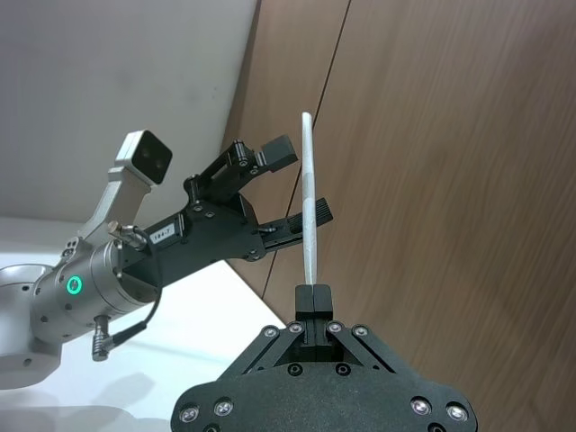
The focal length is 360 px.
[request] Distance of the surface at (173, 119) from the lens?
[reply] Approx. 82.9 cm
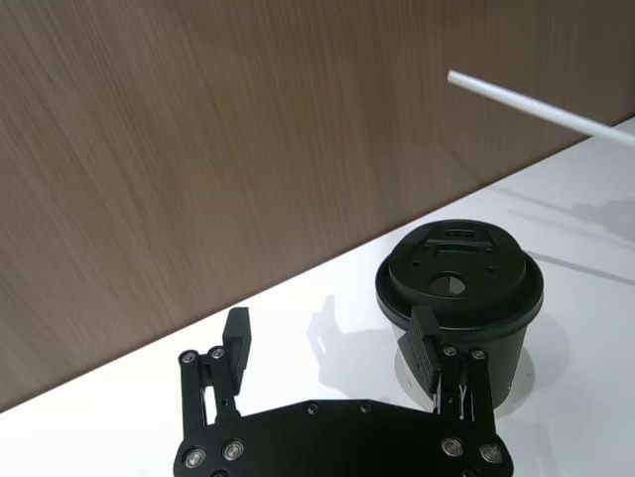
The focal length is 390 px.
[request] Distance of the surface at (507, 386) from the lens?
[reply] Approx. 23.0 cm
